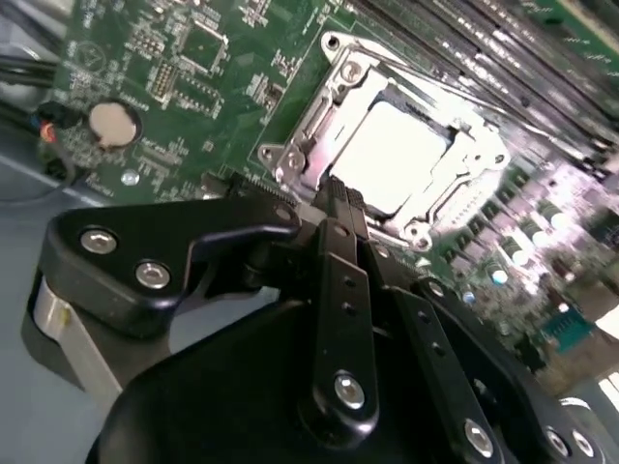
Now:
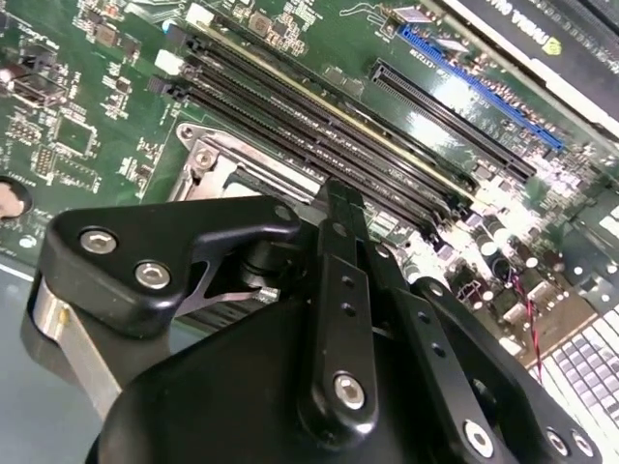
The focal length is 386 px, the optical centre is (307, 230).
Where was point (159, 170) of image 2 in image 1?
[291, 90]
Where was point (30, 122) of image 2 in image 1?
[155, 30]
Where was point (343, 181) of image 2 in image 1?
[501, 100]
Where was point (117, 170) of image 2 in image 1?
[244, 90]
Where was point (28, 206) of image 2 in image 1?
[138, 133]
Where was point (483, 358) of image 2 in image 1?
on the gripper
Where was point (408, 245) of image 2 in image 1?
[553, 183]
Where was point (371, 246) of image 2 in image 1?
on the gripper
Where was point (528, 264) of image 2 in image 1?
out of view
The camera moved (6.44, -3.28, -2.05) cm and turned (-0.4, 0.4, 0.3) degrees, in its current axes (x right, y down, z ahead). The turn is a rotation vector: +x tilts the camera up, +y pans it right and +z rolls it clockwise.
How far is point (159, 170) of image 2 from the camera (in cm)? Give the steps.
In image 1: (291, 90)
Lens distortion: small
Corrected for the turn = (291, 90) rotated by (0.4, -0.4, -0.3) degrees = (288, 87)
Shift in x = 288 - 159 = 129 px
Pixels from centre = 288 - 307 = -19 px
Depth = (focal length × move right - pixels from centre × move ahead) / shift = (386 × 6.44 - (-19) × (-2.05)) / 129 = (2485.84 - 38.95) / 129 = 2446.89 / 129 = 19.0 cm
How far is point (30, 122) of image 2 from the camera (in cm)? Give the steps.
In image 1: (155, 30)
Lens distortion: small
Corrected for the turn = (155, 30) rotated by (0.4, -0.4, -0.3) degrees = (150, 27)
Shift in x = 150 - 30 = 120 px
Pixels from centre = 150 - 307 = -157 px
Depth = (focal length × move right - pixels from centre × move ahead) / shift = (386 × 6.44 - (-157) × (-2.05)) / 120 = (2485.84 - 321.85) / 120 = 2163.99 / 120 = 18.0 cm
